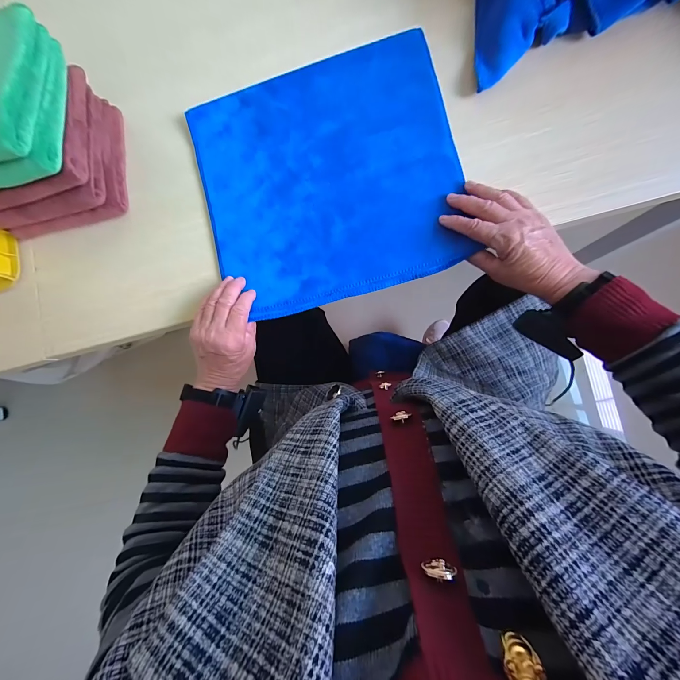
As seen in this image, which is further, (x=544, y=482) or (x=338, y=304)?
(x=338, y=304)

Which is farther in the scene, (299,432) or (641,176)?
(641,176)

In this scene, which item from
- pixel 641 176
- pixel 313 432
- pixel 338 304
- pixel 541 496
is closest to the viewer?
pixel 541 496

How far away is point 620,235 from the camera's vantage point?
853mm

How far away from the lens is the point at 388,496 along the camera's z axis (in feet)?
0.57

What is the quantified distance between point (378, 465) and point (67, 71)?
0.60 metres

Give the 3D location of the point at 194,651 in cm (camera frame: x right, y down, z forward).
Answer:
(-6.2, 13.2, 12.7)

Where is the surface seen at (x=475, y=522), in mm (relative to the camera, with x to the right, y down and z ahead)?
(72, 97, 160)

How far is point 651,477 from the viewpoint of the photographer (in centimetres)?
15.6

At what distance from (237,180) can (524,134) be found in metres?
0.38

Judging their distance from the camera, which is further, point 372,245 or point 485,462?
point 372,245

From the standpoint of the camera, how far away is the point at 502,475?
0.15 metres

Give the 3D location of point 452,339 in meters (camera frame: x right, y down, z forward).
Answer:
(0.173, -0.001, 0.461)

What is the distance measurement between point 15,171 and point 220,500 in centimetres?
44.5

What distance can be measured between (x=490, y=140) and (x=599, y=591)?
0.46 metres

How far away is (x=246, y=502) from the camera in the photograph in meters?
0.18

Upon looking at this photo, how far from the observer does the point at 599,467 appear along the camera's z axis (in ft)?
0.48

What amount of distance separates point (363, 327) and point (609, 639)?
1142 mm

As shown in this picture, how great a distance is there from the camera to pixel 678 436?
27.3 cm

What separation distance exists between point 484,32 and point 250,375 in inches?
24.34

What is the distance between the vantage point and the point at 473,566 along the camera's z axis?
0.484ft

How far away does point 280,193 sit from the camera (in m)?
0.40

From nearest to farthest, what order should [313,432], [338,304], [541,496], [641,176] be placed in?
[541,496]
[313,432]
[641,176]
[338,304]
